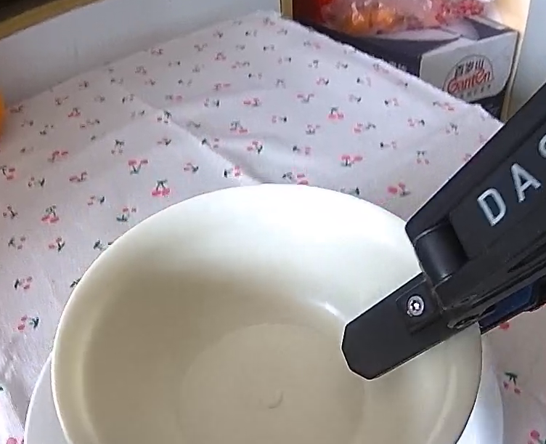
- depth diff the point at (x=193, y=9) - the point at (x=109, y=315): 0.438 meters
- viewer distance to the point at (x=473, y=49): 0.766 meters
- the point at (x=189, y=364) camera depth: 0.171 meters
